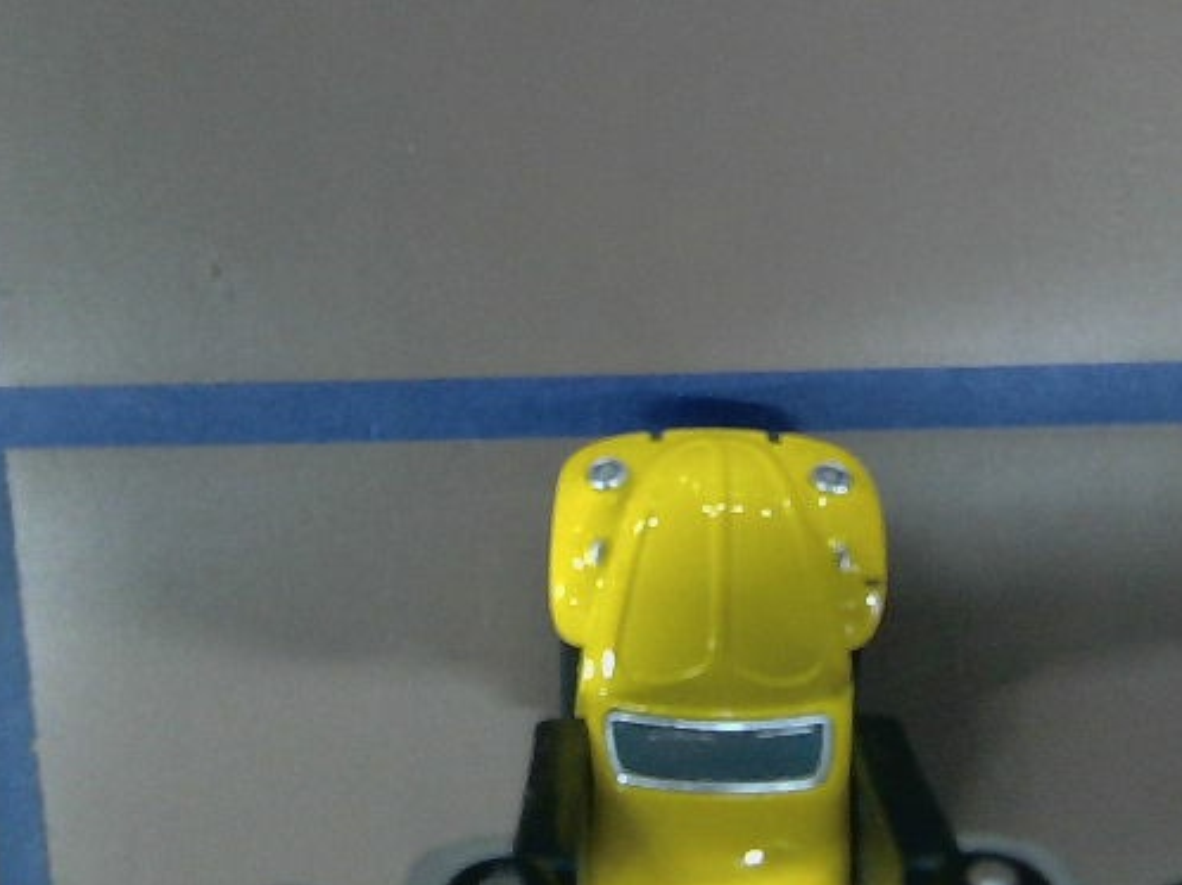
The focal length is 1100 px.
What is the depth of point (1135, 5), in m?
0.17
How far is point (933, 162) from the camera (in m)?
0.18
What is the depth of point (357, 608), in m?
0.19
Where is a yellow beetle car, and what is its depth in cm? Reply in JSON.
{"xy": [717, 554], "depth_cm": 14.8}
